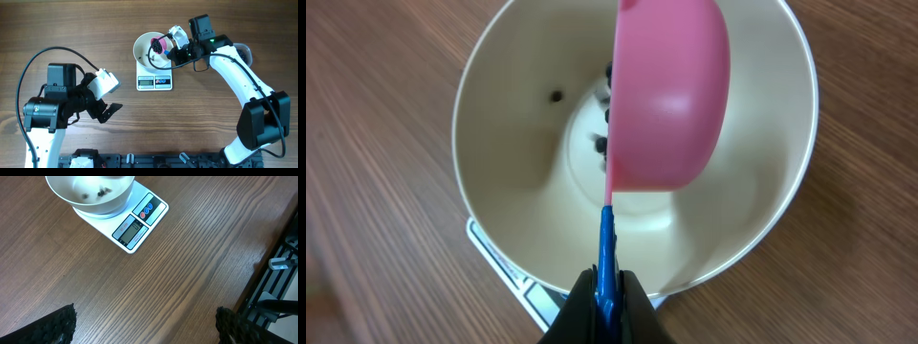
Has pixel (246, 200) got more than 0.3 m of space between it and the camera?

Yes

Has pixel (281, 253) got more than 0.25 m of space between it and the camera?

Yes

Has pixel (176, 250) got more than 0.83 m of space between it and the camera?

No

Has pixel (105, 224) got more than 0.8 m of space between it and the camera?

No

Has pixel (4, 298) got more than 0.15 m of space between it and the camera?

Yes

